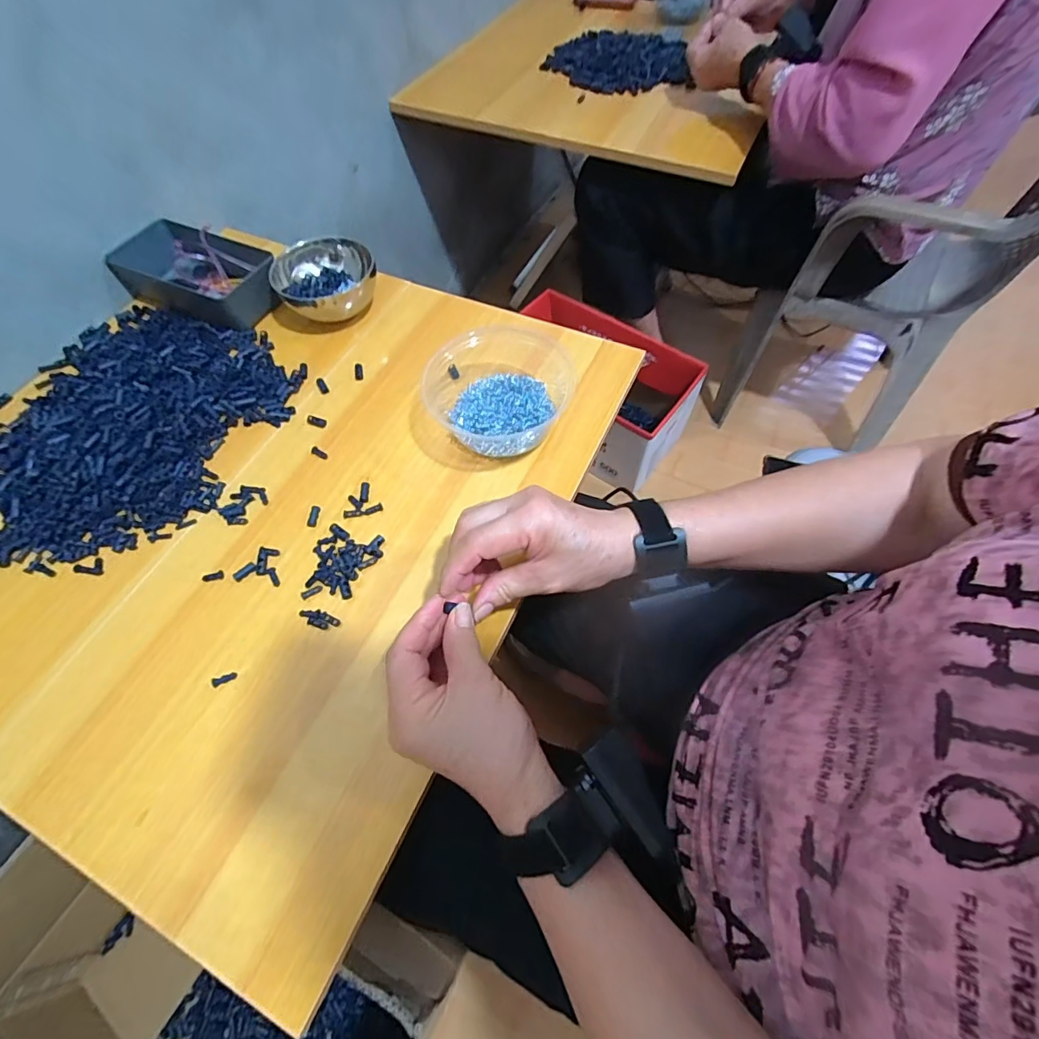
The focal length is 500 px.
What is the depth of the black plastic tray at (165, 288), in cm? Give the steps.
Endpoints: (109, 252), (276, 304)
True span ≈ 20.3 cm
Span in the image = √((276 - 109)² + (304 - 252)²) = 175 px
Distance = focal length · true span / span in the image = 500 · 20.3 / 175 = 58.0 cm
